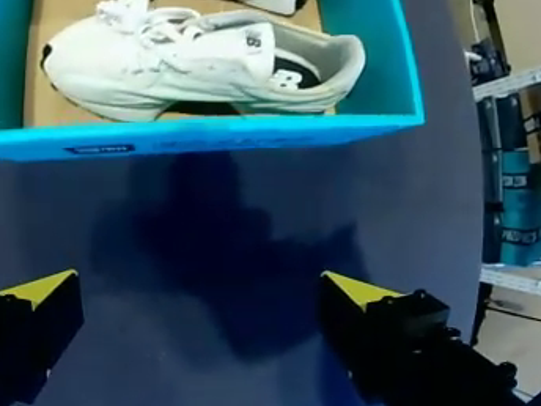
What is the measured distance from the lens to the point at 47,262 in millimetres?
286

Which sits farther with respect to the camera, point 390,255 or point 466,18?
point 466,18

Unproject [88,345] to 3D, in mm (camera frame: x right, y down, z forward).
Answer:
(-190, 167, 304)

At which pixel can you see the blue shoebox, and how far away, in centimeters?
(180, 136), 21.2 centimeters

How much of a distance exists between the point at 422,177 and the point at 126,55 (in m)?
0.405

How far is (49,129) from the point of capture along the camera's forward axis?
6.43 inches

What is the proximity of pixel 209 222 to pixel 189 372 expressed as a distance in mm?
181

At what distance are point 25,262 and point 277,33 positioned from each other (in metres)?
0.341

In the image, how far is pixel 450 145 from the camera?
1.522 feet

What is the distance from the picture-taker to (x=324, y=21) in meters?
0.365

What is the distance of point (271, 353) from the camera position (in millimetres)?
377

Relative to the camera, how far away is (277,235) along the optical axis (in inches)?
14.51

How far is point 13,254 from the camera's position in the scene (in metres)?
0.271

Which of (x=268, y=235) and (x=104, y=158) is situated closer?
(x=104, y=158)

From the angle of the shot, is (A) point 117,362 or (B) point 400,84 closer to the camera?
(B) point 400,84

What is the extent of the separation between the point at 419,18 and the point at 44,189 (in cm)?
58.3

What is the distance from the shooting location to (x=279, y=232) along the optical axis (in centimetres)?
36.9

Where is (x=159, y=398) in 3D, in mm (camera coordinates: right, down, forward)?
(-118, 242, 335)
